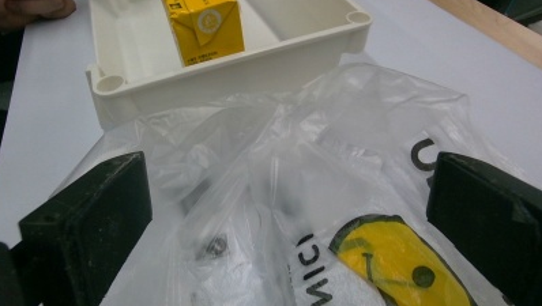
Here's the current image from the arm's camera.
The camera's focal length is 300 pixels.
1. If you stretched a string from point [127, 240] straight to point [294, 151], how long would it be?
12.6 cm
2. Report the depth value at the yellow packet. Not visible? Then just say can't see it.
17.7 cm
